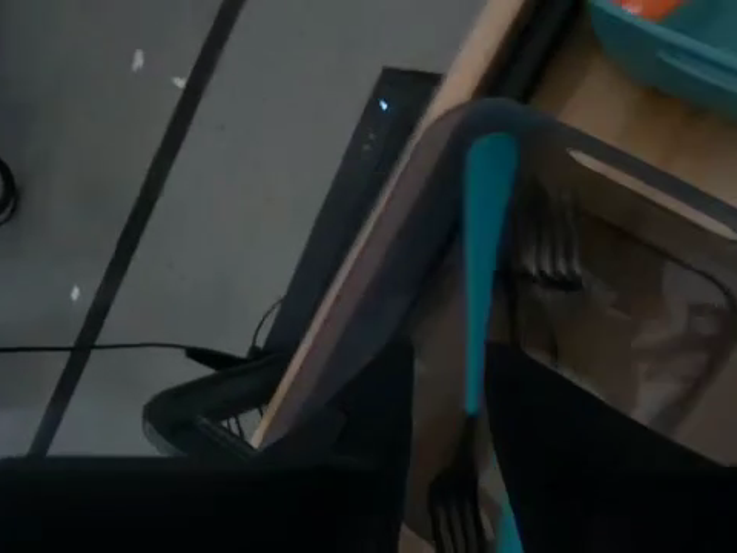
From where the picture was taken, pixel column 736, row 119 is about 0.177m away.
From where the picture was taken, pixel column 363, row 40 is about 1.173m away.
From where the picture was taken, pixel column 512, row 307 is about 0.219m away.
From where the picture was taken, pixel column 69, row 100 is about 1.587m away.
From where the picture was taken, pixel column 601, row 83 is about 0.207m away.
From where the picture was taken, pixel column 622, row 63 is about 0.183m away.
